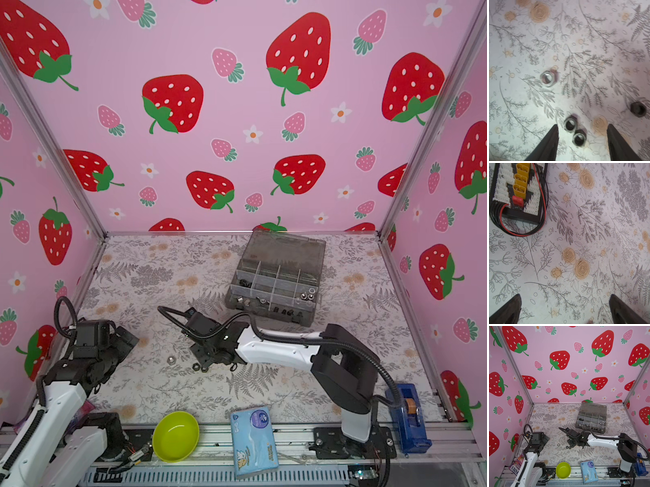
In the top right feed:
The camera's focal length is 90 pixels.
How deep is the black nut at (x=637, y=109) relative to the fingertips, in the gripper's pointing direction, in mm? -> 53 mm
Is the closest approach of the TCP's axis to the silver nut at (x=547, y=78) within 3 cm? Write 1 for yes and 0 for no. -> 0
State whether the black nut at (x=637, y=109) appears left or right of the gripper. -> right
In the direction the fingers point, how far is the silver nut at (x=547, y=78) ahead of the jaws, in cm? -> 7 cm
